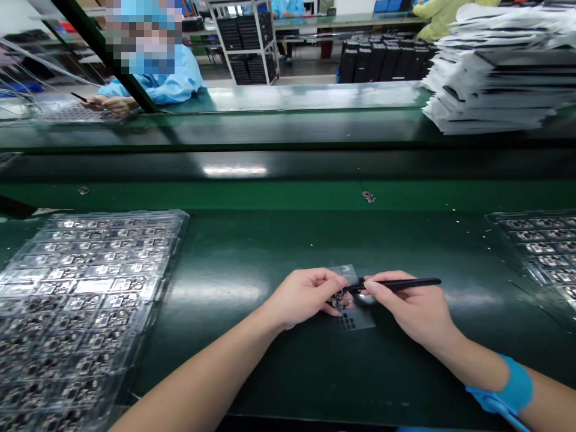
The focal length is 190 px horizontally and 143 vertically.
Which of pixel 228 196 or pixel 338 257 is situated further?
pixel 228 196

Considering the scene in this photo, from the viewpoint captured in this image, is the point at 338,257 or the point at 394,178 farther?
the point at 394,178

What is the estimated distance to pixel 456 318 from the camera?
27.2cm

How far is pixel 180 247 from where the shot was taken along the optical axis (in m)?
0.39

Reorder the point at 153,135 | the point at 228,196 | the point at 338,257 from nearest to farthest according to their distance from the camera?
the point at 338,257 < the point at 228,196 < the point at 153,135

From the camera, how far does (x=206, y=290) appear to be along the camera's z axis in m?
0.33

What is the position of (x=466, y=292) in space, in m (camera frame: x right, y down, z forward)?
(0.286, 0.164, 0.289)

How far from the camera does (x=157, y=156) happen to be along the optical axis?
2.159ft

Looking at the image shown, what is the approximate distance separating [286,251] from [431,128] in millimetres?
773

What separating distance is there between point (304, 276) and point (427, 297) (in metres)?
0.15

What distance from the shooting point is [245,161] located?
582mm

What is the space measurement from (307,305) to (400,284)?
120 millimetres

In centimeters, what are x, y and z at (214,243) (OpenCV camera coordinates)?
(-14.6, 7.3, 39.3)

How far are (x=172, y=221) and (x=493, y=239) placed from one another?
0.64 metres

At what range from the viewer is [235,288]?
0.33 meters

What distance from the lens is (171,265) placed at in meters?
0.37

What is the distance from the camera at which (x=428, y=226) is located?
371 millimetres

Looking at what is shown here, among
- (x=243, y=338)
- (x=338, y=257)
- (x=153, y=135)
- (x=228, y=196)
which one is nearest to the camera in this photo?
(x=243, y=338)

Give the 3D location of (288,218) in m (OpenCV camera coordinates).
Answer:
(0.001, 0.008, 0.412)

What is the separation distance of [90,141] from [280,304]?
4.475ft

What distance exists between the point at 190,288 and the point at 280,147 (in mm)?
675

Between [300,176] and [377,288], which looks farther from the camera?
[300,176]

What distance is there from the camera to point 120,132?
0.94 meters
